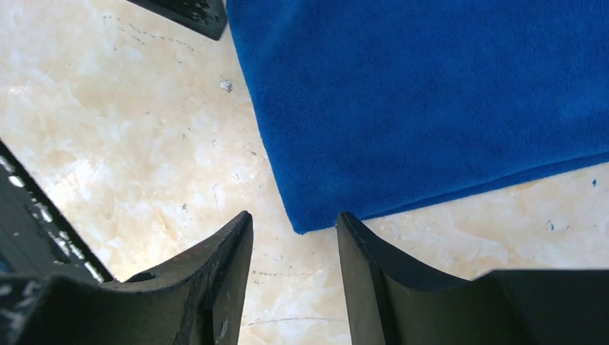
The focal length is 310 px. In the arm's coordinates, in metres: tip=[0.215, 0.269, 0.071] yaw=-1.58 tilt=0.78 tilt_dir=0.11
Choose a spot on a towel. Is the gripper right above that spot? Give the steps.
Towel: at (430, 100)
Going straight down, the gripper lands at: (307, 199)
Offset right in the image ≈ 0.072 m
Offset up in the image ≈ 0.061 m
Image right, in the arm's axes = (cos(yaw), sin(yaw)) = (cos(-1.58), sin(-1.58)) = (-0.009, -1.000)
Image up, in the arm's axes = (-sin(yaw), cos(yaw)) = (1.000, -0.009)
Move = offset right × image right + offset up × image up = 0.072 × (-0.009, -1.000) + 0.061 × (1.000, -0.009) = (0.060, -0.073) m
Target = tip + move = (0.215, 0.269) + (0.060, -0.073) = (0.275, 0.196) m
Length of the move = √(0.060² + (-0.073)²) = 0.094 m
Lined up (within 0.02 m)? 0.094 ≥ 0.02, so no
